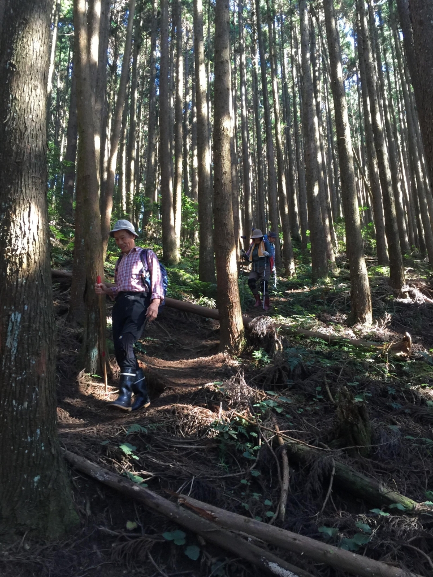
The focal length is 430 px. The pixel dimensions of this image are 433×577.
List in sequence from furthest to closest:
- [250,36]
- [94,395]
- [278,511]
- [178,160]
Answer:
[250,36] → [178,160] → [94,395] → [278,511]

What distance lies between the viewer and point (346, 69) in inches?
1235

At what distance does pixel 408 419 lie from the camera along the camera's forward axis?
475 cm

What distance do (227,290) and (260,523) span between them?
13.2 ft

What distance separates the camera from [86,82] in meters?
6.00

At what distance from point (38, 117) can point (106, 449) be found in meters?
2.52

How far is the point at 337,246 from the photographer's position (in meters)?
27.4

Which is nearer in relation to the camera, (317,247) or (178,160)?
(317,247)

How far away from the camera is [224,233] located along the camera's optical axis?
257 inches

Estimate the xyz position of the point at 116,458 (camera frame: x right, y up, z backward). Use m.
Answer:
(-0.79, -1.35, -3.40)

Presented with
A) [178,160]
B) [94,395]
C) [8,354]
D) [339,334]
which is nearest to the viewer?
[8,354]

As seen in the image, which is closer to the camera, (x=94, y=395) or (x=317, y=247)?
(x=94, y=395)

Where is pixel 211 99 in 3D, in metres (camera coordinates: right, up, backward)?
(-0.34, 13.37, -30.28)

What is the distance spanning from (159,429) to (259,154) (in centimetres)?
2284

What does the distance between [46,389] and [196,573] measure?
148cm

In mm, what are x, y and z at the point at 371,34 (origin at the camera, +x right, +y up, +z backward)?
(6338, 10367, -17461)

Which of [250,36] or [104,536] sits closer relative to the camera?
[104,536]

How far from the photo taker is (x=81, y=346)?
19.9 ft

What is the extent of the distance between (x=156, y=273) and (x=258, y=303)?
6.55 meters

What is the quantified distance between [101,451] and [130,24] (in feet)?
43.0

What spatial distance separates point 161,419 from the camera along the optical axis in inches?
167

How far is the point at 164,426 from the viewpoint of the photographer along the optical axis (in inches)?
161

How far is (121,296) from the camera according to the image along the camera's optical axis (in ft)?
16.1
